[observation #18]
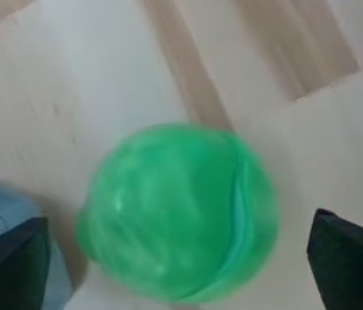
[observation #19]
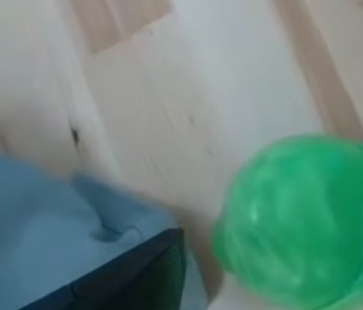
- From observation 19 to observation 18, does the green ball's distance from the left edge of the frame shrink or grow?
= shrink
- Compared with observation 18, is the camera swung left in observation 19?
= yes
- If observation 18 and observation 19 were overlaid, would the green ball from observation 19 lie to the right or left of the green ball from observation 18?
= right
